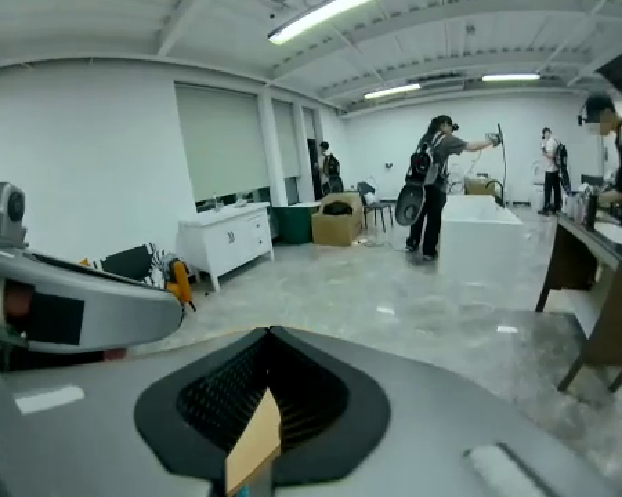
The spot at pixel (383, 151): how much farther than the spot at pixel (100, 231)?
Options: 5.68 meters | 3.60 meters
3.60 meters

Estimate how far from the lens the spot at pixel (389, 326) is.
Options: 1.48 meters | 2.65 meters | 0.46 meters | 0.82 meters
1.48 meters

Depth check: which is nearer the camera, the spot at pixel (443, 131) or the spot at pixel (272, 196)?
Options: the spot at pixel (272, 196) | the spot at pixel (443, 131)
the spot at pixel (443, 131)

